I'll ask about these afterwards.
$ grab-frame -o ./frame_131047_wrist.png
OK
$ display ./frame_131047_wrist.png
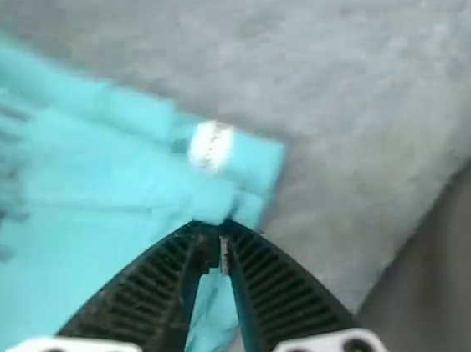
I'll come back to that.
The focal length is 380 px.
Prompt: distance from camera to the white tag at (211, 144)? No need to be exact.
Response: 12 cm.

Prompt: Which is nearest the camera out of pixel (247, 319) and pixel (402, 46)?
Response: Pixel (247, 319).

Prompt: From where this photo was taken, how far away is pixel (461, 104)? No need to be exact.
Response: 13 cm.

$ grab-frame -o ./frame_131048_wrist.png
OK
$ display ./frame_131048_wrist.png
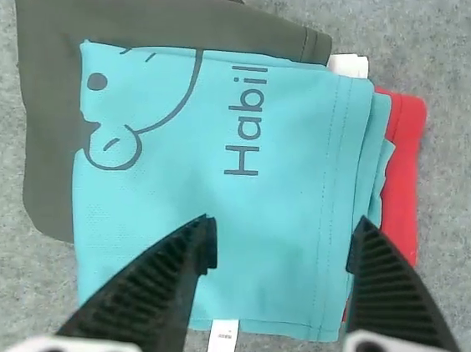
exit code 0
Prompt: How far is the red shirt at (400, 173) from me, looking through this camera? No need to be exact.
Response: 24 cm.

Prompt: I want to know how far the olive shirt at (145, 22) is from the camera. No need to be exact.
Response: 22 cm.

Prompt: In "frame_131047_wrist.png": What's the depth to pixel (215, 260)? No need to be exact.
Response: 13 cm.

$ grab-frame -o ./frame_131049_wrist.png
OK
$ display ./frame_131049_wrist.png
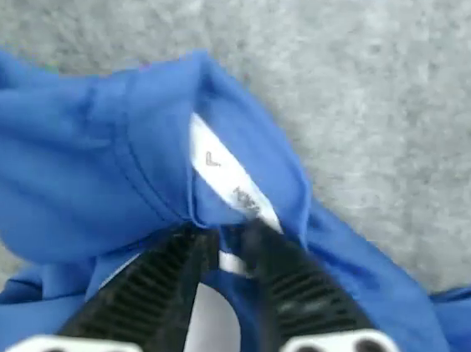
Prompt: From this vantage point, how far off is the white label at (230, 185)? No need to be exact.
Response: 11 cm.

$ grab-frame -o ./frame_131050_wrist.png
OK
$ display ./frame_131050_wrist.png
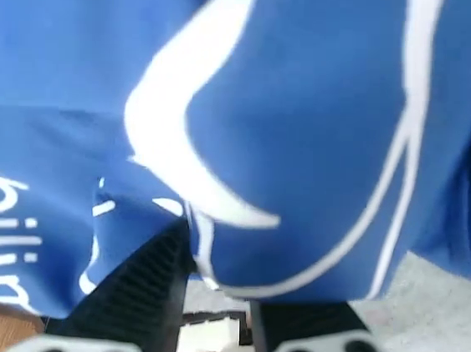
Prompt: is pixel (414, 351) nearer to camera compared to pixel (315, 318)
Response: Nope.

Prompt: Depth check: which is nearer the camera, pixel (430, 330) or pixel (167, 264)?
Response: Pixel (167, 264).

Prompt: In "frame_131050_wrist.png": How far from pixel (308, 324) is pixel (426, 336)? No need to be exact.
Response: 22 cm.

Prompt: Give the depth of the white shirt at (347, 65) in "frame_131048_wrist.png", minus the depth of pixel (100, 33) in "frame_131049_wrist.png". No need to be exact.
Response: 15 cm.

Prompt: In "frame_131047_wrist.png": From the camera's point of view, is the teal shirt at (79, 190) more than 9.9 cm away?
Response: Yep.

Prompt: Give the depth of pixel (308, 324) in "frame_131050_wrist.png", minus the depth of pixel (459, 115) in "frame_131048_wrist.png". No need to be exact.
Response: -20 cm.

